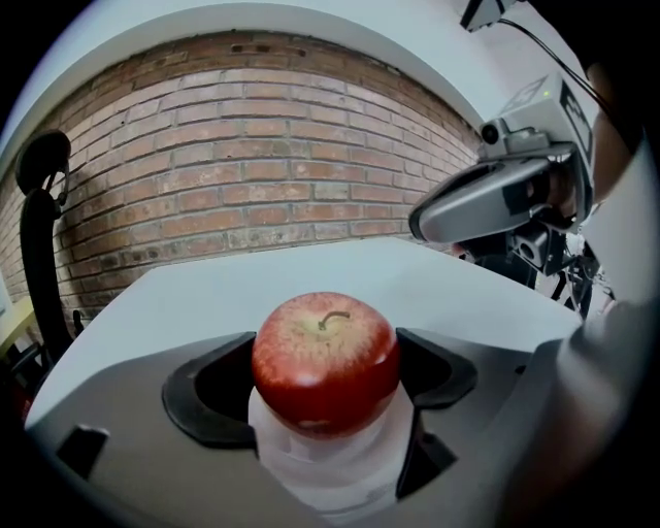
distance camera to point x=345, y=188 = 45 cm
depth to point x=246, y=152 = 32 cm
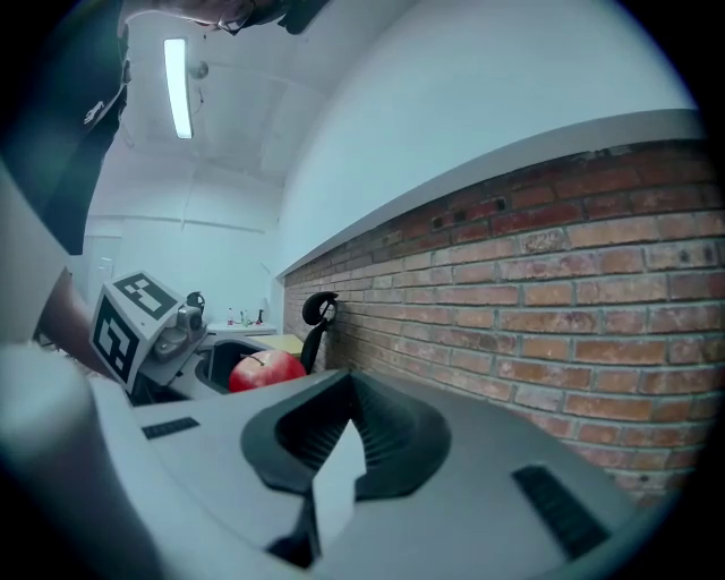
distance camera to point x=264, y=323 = 204 cm
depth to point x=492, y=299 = 36 cm
